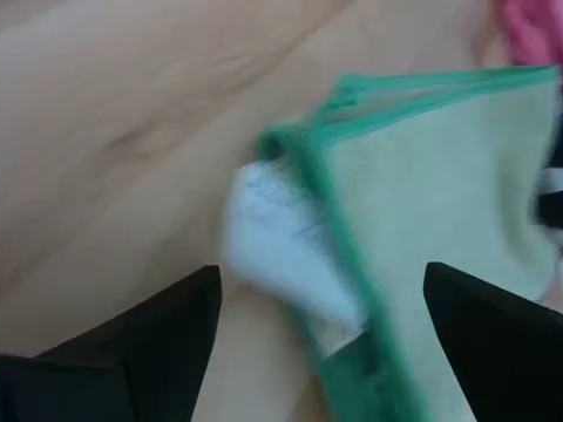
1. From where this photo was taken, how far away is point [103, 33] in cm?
Approx. 9.8 centimetres.
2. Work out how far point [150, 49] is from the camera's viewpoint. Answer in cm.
Approx. 10.6 centimetres.
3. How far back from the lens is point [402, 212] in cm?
Approx. 14.4 centimetres.
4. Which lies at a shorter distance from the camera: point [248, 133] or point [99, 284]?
Point [99, 284].
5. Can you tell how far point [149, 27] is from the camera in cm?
Approx. 10.6 centimetres.
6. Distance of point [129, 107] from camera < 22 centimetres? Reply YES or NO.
YES.
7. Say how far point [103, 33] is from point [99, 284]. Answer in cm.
Approx. 6.4 centimetres.
